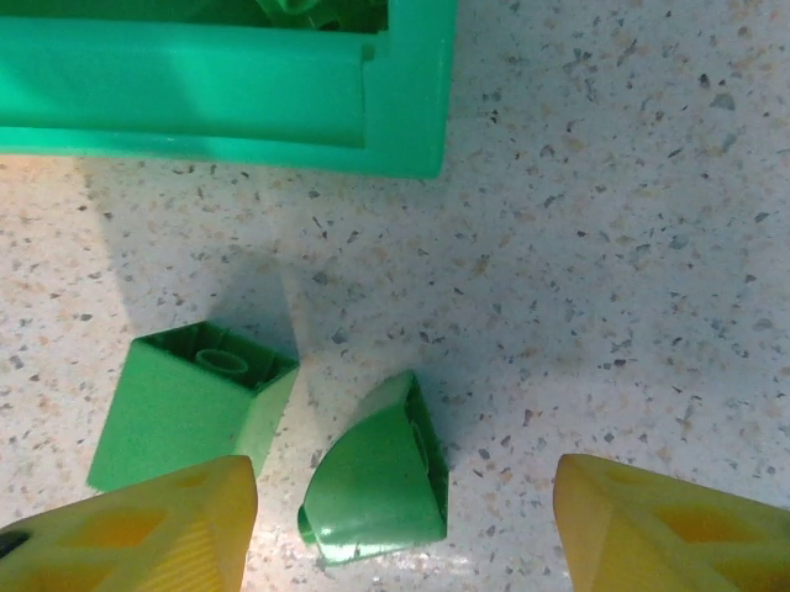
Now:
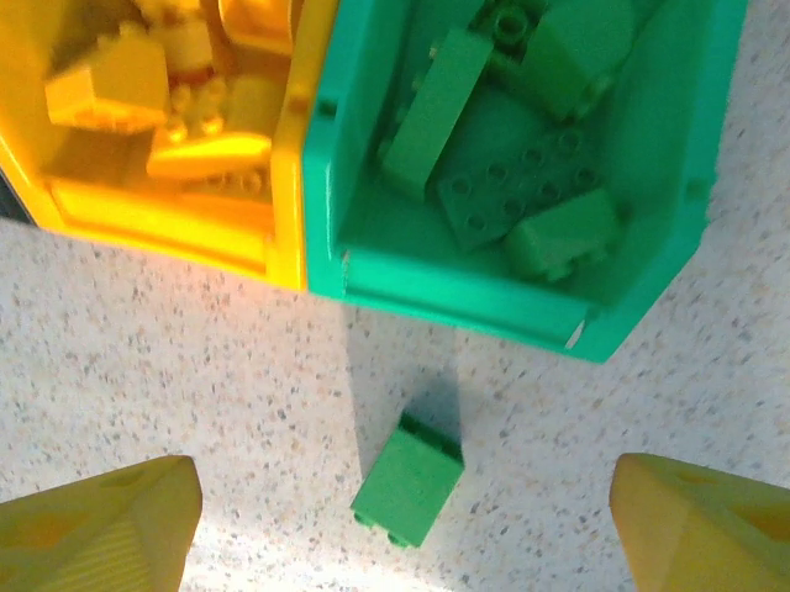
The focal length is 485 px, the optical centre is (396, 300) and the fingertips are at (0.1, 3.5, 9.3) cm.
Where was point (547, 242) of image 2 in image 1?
out of view
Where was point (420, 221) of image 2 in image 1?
out of view
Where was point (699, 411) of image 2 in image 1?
[654, 252]
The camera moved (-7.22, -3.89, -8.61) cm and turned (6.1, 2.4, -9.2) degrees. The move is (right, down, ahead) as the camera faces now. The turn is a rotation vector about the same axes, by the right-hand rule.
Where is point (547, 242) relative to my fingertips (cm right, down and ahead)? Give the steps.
Match in image 1: out of view, so can't triangulate
Estimated depth ~ 17.0 cm
Right of the camera = (x - centre x) * depth / focal length = (547 - 396) * 17.0 / 485 = 5.3 cm
Down from the camera = (y - centre y) * depth / focal length = (242 - 300) * 17.0 / 485 = -2.0 cm
From the fingertips = (right, down, depth) - fingertips = (5.3, -2.0, 17.0) - (0.1, 3.5, 9.3) = (5.2, -5.5, 7.7) cm
Between the fingers? no
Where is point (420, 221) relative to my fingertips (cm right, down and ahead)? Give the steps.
Match in image 1: out of view, so can't triangulate
Estimated depth ~ 21.4 cm
Right of the camera = (x - centre x) * depth / focal length = (420 - 396) * 21.4 / 485 = 1.1 cm
Down from the camera = (y - centre y) * depth / focal length = (221 - 300) * 21.4 / 485 = -3.5 cm
From the fingertips = (right, down, depth) - fingertips = (1.1, -3.5, 21.4) - (0.1, 3.5, 9.3) = (1.0, -7.0, 12.1) cm
Between the fingers? no
